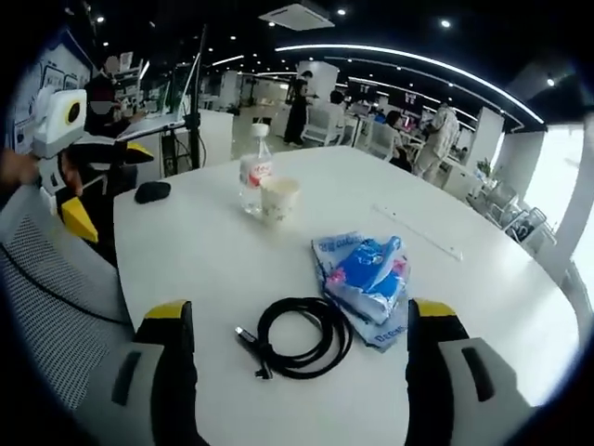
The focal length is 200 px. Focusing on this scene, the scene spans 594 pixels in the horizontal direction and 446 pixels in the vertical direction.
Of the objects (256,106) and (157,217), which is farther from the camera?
(256,106)

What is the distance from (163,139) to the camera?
1.377m

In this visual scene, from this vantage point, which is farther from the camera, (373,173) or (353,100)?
(353,100)

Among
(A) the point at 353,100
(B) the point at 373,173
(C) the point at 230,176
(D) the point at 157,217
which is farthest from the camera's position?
(A) the point at 353,100

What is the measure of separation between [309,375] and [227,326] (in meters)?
0.110

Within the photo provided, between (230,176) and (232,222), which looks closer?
(232,222)

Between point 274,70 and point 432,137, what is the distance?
5.279 metres

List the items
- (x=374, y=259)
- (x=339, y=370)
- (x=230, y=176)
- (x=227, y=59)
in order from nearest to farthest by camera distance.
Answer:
(x=339, y=370)
(x=374, y=259)
(x=230, y=176)
(x=227, y=59)

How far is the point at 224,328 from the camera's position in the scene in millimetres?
194

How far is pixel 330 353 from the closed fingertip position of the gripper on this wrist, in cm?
12.2

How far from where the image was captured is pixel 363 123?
3333 mm

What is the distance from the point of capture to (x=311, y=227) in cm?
39.3

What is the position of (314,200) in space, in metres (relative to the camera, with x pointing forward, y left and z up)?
(0.487, -0.035, 0.047)

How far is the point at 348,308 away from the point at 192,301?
0.205m

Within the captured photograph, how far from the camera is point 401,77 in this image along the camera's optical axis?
12.869ft

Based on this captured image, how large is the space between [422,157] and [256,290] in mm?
2752

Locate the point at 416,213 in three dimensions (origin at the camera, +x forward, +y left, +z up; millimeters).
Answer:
(534, -360, 18)

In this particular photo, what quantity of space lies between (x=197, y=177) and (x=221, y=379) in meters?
0.500

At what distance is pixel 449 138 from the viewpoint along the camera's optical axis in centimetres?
185.0

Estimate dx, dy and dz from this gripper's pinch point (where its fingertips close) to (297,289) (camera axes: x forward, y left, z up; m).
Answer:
(0.136, 0.015, -0.044)

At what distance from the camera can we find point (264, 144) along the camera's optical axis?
0.337 metres

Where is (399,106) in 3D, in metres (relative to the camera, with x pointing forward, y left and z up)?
(2.472, -1.589, 1.801)

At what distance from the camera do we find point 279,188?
333 mm

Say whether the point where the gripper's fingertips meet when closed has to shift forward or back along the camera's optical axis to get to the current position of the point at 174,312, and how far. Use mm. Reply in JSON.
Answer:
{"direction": "back", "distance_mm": 46}

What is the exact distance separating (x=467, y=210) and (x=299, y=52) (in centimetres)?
616.0

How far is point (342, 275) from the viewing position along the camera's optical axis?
0.256 m

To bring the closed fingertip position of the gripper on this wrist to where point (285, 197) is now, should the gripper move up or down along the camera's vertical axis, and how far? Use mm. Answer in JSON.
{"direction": "up", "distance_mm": 91}
